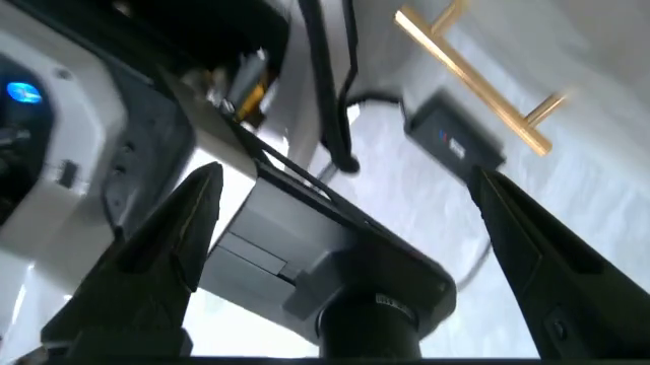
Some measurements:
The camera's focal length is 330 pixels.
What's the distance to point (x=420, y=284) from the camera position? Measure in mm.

276 mm

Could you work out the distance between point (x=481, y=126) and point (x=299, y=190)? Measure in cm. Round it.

54 cm

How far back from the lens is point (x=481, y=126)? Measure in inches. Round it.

26 in

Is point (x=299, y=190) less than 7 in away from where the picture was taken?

nope

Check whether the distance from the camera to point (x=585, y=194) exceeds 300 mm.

yep

